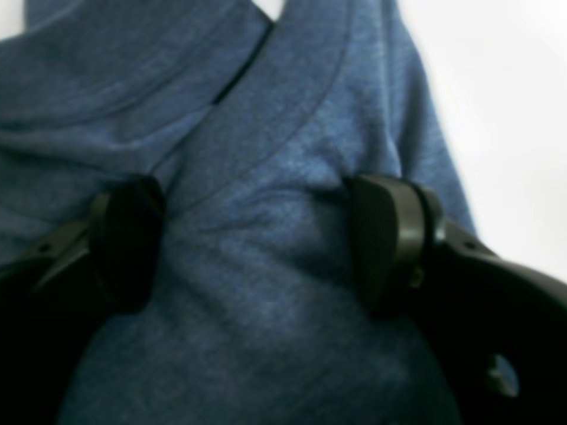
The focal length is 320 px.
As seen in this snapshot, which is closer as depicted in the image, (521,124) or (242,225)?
(242,225)

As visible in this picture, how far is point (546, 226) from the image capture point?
0.132m

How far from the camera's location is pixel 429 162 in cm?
11.1

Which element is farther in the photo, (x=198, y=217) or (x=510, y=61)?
(x=510, y=61)

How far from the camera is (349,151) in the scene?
0.343 feet

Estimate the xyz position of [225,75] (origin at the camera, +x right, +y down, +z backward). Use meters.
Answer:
(-0.019, -0.046, -0.107)

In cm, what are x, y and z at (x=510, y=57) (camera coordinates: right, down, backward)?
(9.5, -6.5, -14.0)

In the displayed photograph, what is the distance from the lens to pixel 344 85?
0.345 ft

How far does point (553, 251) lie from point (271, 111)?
0.400 ft

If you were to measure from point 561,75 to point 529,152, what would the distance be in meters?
0.037

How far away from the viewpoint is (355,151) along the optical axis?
10.5 centimetres

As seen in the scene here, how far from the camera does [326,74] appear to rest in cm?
10.5

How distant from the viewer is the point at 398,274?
77 millimetres

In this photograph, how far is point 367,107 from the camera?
106mm

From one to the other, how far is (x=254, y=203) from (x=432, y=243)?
4.9 cm

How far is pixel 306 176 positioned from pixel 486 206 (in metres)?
0.081

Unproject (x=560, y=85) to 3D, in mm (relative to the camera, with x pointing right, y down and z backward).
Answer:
(114, -52, -139)

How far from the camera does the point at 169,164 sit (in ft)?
0.341

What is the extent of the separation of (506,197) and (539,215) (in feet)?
0.048

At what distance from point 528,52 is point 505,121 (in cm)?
3.2
